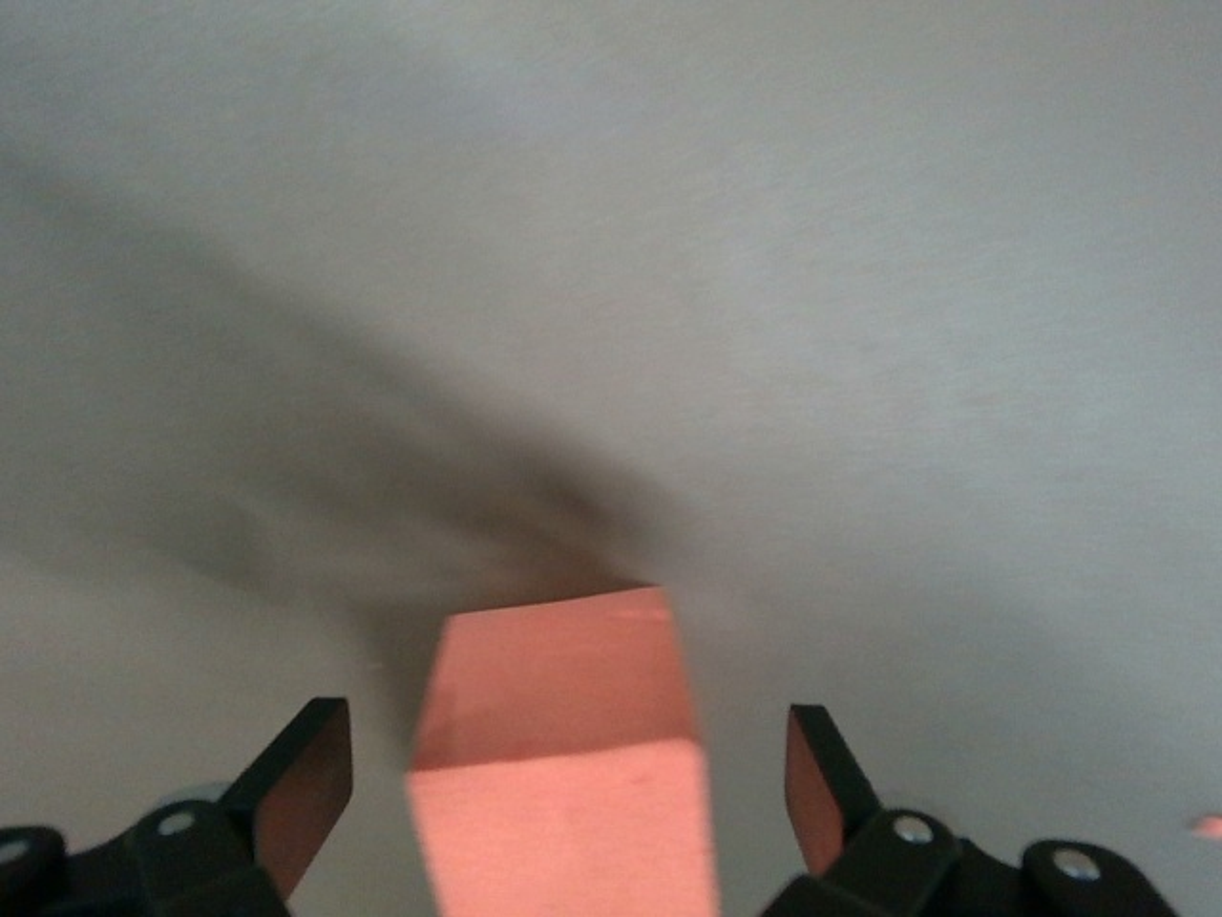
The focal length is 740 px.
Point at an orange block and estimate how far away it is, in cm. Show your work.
Pixel: (558, 778)
Opposite edges: (408, 776), (701, 750)
Span in pixels = √((701 - 408)² + (776 - 750)²) = 294 px
Physical span ≈ 5.4 cm
Depth = focal length × physical span / span in pixels = 740 × 5.4 / 294 = 13.6 cm
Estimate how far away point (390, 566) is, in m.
0.193
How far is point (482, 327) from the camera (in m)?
0.176
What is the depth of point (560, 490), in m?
0.190
